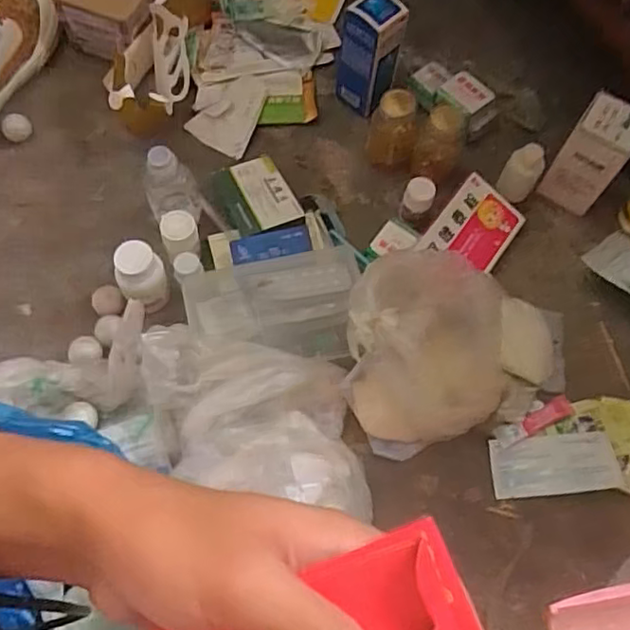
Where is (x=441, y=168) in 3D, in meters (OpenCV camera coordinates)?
(0.143, -0.167, 0.687)

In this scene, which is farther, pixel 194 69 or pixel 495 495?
pixel 194 69

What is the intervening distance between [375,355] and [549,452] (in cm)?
21.0

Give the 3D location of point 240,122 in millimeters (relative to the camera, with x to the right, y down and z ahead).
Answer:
(-89, -228, 715)

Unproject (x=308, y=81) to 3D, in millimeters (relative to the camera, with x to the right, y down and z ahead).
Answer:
(-8, -292, 752)

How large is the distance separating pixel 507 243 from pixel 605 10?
24.9 cm

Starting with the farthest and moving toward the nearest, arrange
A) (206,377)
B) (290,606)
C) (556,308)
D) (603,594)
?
(556,308) > (206,377) > (603,594) > (290,606)

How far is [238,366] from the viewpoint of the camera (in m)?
0.527

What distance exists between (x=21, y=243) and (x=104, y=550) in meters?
0.525

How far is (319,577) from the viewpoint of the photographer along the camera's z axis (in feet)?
0.712

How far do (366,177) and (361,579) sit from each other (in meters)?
0.550

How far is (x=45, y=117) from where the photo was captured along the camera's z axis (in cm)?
71.3

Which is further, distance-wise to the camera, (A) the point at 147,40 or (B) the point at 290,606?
(A) the point at 147,40

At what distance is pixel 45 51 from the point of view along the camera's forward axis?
0.747 m

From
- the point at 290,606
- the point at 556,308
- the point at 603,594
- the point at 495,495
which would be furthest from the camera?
the point at 556,308

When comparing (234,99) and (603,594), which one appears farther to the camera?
(234,99)

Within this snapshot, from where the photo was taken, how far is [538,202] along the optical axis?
69.9 cm

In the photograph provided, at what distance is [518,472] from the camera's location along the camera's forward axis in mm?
582

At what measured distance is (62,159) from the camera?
0.697 meters

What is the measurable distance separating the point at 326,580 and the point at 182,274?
0.426m

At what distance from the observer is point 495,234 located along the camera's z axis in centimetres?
66.4

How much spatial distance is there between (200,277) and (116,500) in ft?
1.295

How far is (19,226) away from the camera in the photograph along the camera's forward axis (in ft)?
2.176
